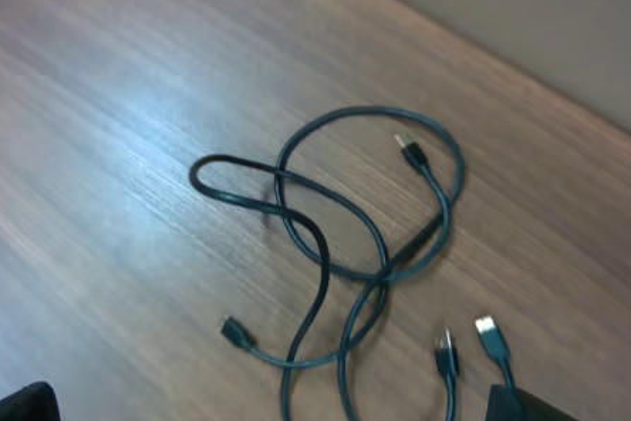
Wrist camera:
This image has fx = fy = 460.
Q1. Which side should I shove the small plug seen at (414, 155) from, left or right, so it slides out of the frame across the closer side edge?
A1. left

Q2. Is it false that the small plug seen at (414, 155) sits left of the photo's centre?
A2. yes

